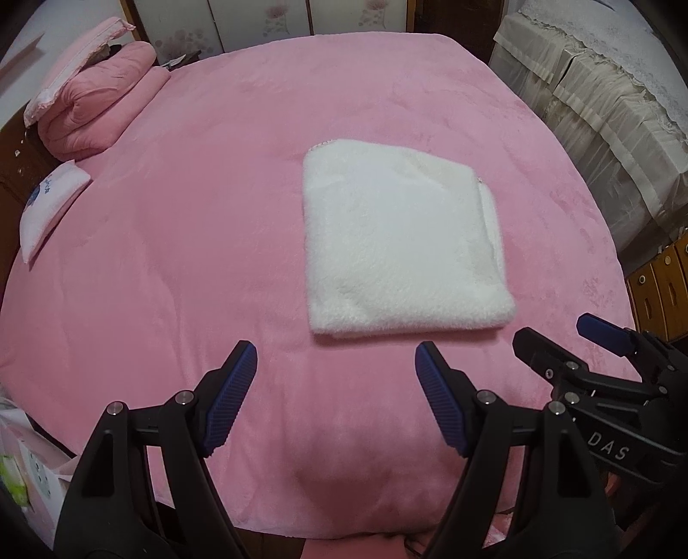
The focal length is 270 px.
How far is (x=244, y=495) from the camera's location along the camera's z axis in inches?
9.20

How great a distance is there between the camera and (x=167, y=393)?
0.285m

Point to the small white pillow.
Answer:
(52, 207)

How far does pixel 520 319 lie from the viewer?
1.012ft

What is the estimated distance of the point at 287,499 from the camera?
0.232m

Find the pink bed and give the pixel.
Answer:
(172, 258)

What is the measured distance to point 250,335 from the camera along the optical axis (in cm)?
31.5
